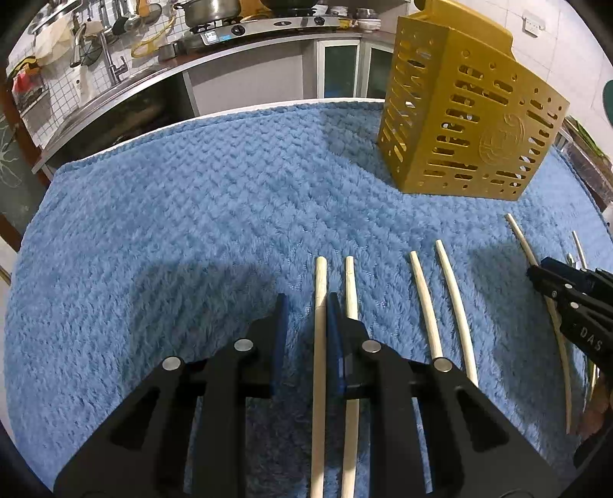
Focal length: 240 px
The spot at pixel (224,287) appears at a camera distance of 13 cm.
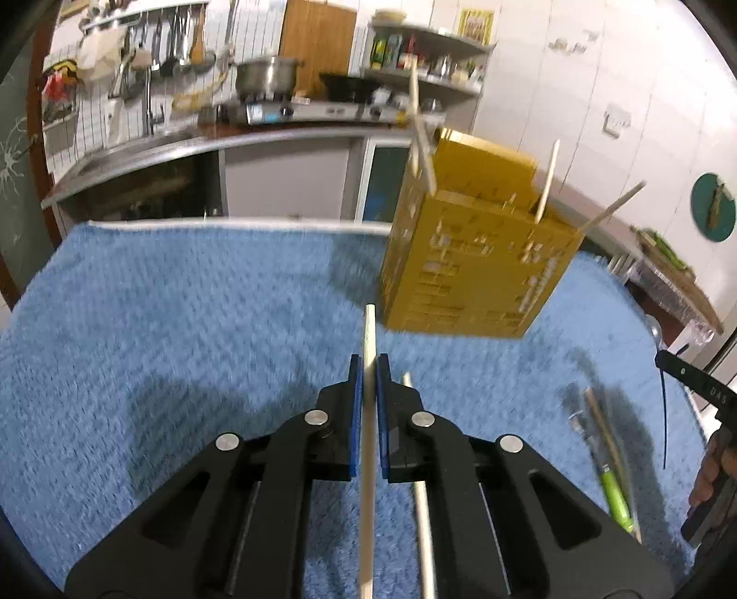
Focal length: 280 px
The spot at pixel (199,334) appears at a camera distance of 21 cm.
